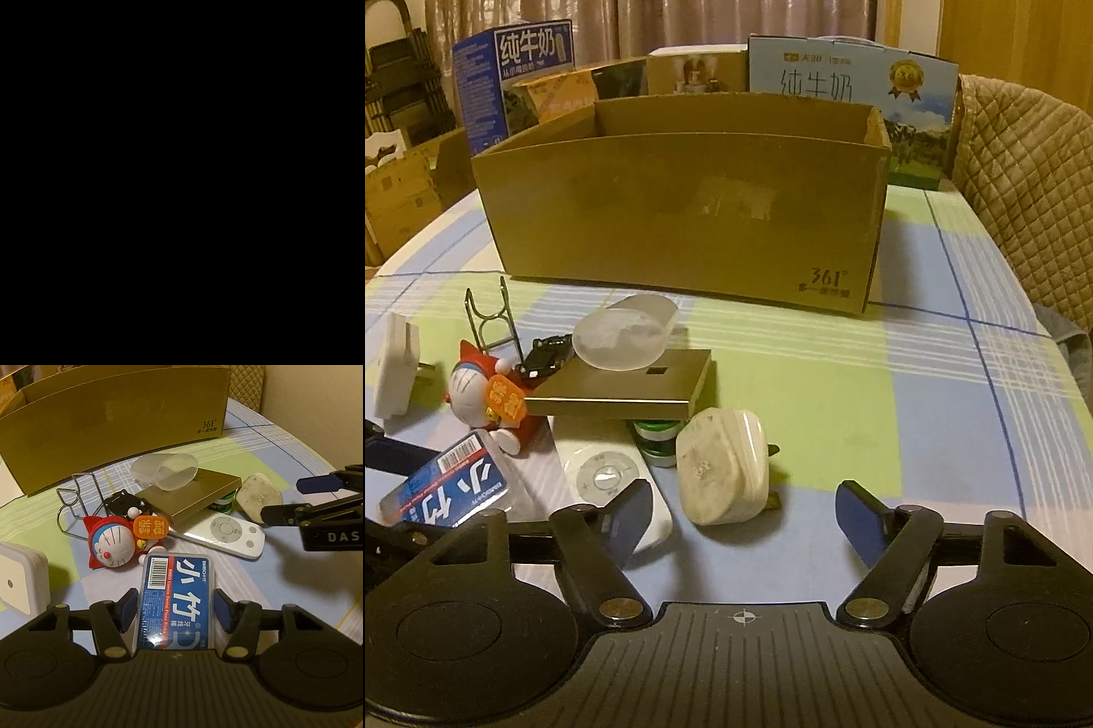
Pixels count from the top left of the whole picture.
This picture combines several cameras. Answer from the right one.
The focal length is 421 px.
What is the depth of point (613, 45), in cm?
106.6
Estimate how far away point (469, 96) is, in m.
0.41
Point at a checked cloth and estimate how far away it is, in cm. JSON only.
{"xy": [913, 392], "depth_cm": 25.0}
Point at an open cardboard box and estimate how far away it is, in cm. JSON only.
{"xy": [689, 208], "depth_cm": 26.4}
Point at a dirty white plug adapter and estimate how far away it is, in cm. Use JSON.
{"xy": [723, 465], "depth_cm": 17.0}
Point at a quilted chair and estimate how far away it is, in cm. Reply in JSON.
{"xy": [1042, 197], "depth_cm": 52.0}
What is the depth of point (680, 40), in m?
1.06
